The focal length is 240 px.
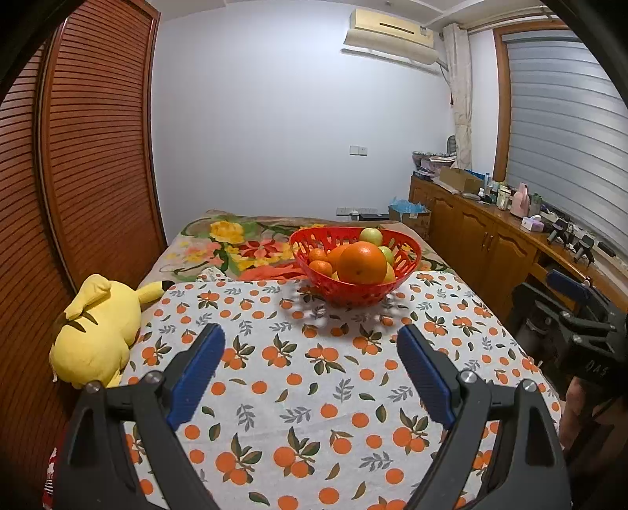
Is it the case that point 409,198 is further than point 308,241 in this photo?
Yes

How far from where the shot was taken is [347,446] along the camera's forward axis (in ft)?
0.693

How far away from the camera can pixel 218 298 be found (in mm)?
446

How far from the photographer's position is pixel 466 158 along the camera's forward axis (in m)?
1.723

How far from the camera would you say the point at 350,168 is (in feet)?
7.059

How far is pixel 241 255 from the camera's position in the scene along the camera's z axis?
116.0 cm

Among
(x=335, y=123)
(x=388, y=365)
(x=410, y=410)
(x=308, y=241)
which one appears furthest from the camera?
(x=335, y=123)

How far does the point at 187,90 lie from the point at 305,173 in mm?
1414

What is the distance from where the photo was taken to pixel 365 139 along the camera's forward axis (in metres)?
2.015

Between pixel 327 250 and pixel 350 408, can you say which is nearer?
pixel 350 408

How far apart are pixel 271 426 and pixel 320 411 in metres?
0.063

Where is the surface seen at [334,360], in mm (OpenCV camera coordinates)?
(33, 146, 330)

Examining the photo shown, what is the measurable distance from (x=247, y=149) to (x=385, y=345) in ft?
6.791

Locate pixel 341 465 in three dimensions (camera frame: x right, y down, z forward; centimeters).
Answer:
(3.2, 22.4, 18.9)

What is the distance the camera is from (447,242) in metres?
1.720

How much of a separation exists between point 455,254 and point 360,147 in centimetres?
127.6

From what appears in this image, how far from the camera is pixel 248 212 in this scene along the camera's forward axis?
2.252m

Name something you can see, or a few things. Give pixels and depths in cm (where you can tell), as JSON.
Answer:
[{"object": "red basket", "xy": [349, 292], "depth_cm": 36.5}, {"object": "floral blanket", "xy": [243, 243], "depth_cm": 126.6}, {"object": "yellow plush toy", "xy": [98, 333]}, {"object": "wooden wardrobe", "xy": [98, 156]}]
